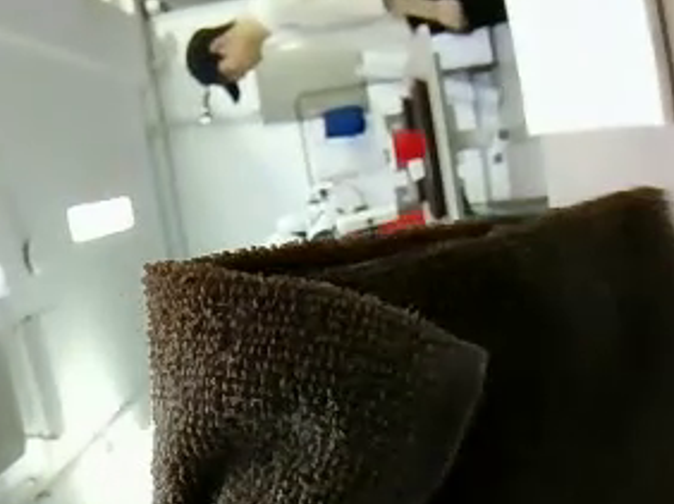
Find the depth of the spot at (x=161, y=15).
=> roughly 620.2 cm
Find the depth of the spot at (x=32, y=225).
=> roughly 374.2 cm
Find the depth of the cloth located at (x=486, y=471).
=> roughly 13.8 cm
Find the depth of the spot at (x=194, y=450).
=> roughly 12.6 cm
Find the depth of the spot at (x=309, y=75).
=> roughly 602.7 cm
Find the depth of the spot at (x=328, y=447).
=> roughly 12.0 cm
